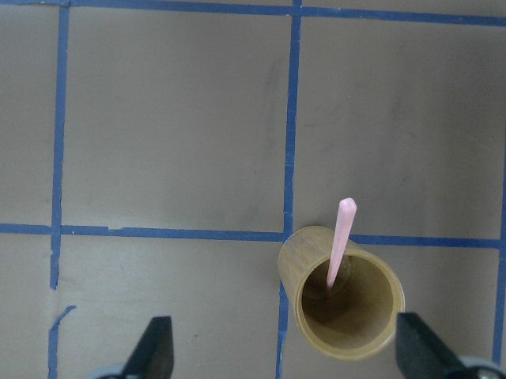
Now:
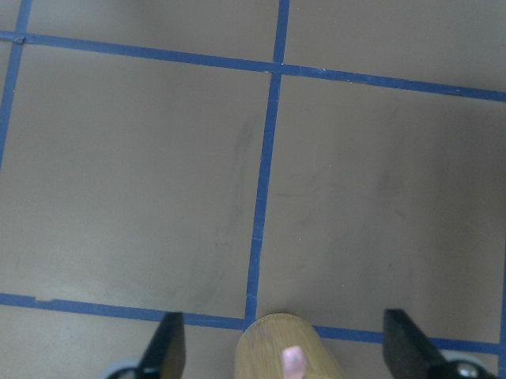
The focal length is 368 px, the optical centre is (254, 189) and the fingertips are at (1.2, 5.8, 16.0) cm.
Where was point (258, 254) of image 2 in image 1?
[291, 178]
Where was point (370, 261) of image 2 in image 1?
[387, 177]
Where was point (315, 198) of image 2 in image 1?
[337, 126]
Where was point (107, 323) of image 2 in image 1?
[171, 243]
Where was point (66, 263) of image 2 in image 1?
[131, 197]
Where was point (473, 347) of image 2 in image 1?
[478, 243]
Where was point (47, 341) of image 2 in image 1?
[122, 261]
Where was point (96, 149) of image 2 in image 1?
[144, 98]
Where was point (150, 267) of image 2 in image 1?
[201, 195]
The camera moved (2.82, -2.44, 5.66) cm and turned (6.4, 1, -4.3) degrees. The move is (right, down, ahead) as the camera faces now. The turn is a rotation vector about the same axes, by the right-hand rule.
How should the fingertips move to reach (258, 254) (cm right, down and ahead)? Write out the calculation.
Same point in image 1: (291, 178)
Lens distortion: small
Corrected for the turn = (291, 178) rotated by (-6.4, -1, 4.3) degrees = (284, 222)
Disparity in y = 222 - 254 = -32 px
Pixels from centre = 222 - 189 = 33 px
Depth = (focal length * move down - pixels from centre * move ahead) / disparity = (368 * (-2.44) - 33 * 5.66) / (-32) = (-897.92 - 186.78) / (-32) = -1084.7 / (-32) = 33.9 cm
Right of the camera = (x - centre x) * depth / focal length = (258 - 254) * 33.9 / 368 = 0.4 cm
Down from the camera = (y - centre y) * depth / focal length = (254 - 189) * 33.9 / 368 = 6.0 cm
Offset = (right, down, depth) - fingertips = (0.4, 6.0, 33.9) - (1.2, 5.8, 16.0) = (-0.8, 0.2, 17.9) cm
Would closing now pinch that exact spot? no
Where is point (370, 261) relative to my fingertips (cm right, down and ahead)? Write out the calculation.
Same point in image 1: (387, 177)
Lens distortion: small
Corrected for the turn = (387, 177) rotated by (-6.4, -1, 4.3) degrees = (379, 228)
Disparity in y = 228 - 261 = -33 px
Pixels from centre = 228 - 189 = 39 px
Depth = (focal length * move down - pixels from centre * move ahead) / disparity = (368 * (-2.44) - 39 * 5.66) / (-33) = (-897.92 - 220.74) / (-33) = -1118.66 / (-33) = 33.9 cm
Right of the camera = (x - centre x) * depth / focal length = (370 - 254) * 33.9 / 368 = 10.7 cm
Down from the camera = (y - centre y) * depth / focal length = (261 - 189) * 33.9 / 368 = 6.6 cm
Offset = (right, down, depth) - fingertips = (10.7, 6.6, 33.9) - (1.2, 5.8, 16.0) = (9.5, 0.8, 17.9) cm
Would closing now pinch that exact spot? no
